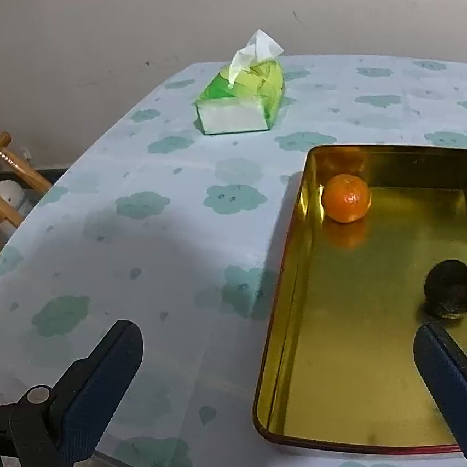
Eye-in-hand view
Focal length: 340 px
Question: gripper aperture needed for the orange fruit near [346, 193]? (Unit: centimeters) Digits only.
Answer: 4.1

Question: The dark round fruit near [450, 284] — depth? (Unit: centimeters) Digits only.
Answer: 19.9

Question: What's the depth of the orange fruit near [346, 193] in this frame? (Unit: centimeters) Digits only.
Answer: 26.9

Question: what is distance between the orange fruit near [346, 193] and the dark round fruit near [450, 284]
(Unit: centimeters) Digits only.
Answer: 11.2

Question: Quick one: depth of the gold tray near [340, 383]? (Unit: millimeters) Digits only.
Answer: 189

